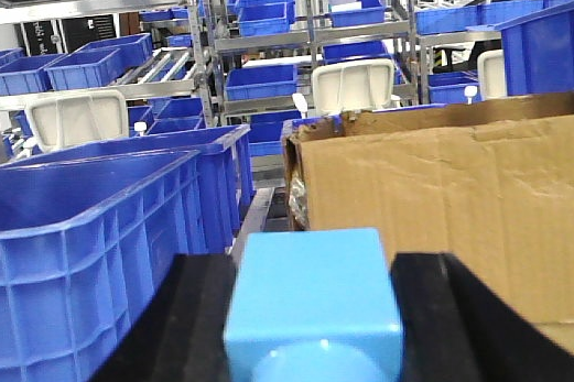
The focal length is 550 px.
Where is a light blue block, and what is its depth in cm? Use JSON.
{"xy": [314, 334], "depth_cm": 8.7}
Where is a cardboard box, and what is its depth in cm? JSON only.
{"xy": [539, 187], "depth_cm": 39.2}
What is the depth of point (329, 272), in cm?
10.1
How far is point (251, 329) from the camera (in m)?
0.087
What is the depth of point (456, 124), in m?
0.710
